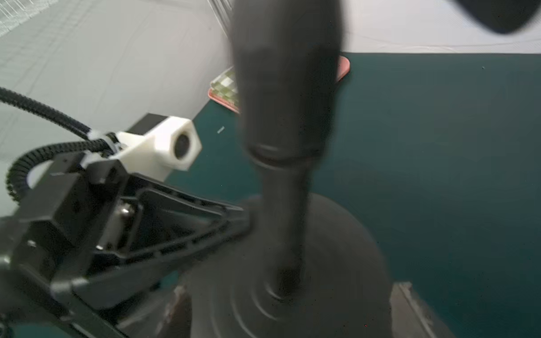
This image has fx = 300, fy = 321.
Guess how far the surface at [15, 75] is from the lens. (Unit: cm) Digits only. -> 49.4
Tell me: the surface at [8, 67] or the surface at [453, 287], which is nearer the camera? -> surface at [453, 287]
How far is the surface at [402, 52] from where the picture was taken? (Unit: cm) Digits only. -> 57.2
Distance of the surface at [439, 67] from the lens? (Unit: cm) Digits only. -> 50.7
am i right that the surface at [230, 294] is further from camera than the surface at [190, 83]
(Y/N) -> N
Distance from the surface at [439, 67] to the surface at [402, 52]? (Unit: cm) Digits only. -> 8.9
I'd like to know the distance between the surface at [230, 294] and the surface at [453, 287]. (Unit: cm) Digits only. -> 26.7
